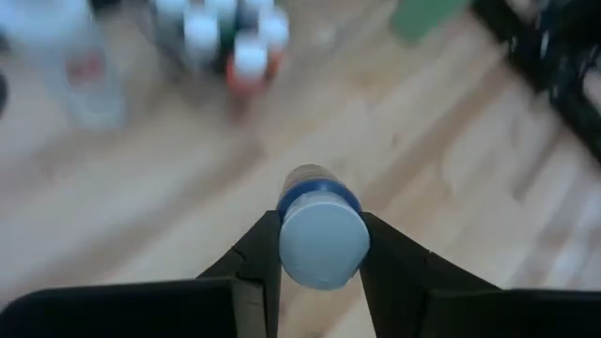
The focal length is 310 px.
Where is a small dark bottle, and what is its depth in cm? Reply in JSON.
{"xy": [321, 234], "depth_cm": 8.6}
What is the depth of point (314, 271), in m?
0.087
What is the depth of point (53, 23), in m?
0.168
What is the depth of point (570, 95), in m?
0.514
